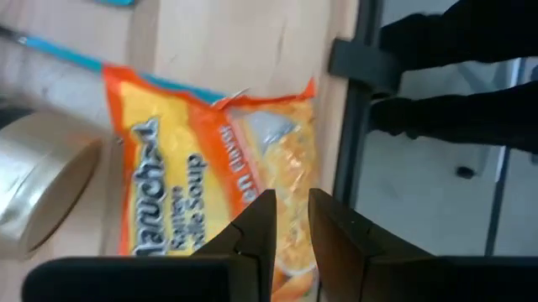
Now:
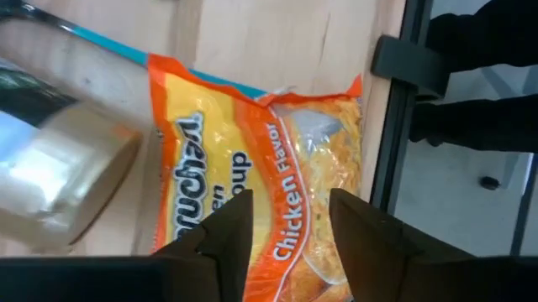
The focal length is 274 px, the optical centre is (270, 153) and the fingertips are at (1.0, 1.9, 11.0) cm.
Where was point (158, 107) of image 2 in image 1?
[116, 115]
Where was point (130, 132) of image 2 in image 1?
[88, 140]
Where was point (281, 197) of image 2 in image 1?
[237, 195]
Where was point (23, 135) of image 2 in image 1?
out of view
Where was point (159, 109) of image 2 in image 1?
[117, 117]
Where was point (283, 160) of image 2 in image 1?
[238, 160]
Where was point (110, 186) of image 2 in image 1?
[73, 192]
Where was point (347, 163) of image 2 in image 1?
[302, 160]
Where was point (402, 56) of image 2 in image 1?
[355, 58]
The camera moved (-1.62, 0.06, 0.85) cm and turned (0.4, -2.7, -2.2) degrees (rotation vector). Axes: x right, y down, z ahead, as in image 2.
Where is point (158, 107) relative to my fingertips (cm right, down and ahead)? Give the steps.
In image 1: (116, 115)
Lens distortion: small
Corrected for the turn = (116, 115) rotated by (-0.4, 2.7, 2.2) degrees = (134, 112)
Parallax in x = 134 - 158 = -24 px
Pixels from centre = 134 - 270 = -136 px
Depth = (focal length * move right - pixels from centre * move ahead) / parallax = (274 * (-1.62) - (-136) * 0.85) / (-24) = (-443.88 - (-115.6)) / (-24) = -328.28 / (-24) = 13.7 cm
Right of the camera = (x - centre x) * depth / focal length = (158 - 270) * 13.7 / 274 = -5.6 cm
Down from the camera = (y - centre y) * depth / focal length = (107 - 153) * 13.7 / 274 = -2.3 cm
From the fingertips = (right, down, depth) - fingertips = (-5.6, -2.3, 13.7) - (1.0, 1.9, 11.0) = (-6.6, -4.2, 2.7) cm
Is that point where the fingertips would close? no
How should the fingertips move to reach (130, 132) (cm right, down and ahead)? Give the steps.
In image 1: (88, 140)
Lens distortion: small, but the parallax is too slight for a reliable depth
Depth: about 11.3 cm
Right of the camera = (x - centre x) * depth / focal length = (130 - 270) * 11.3 / 274 = -5.8 cm
Down from the camera = (y - centre y) * depth / focal length = (132 - 153) * 11.3 / 274 = -0.9 cm
From the fingertips = (right, down, depth) - fingertips = (-5.8, -0.9, 11.3) - (1.0, 1.9, 11.0) = (-6.8, -2.8, 0.3) cm
Is that point where the fingertips would close? no
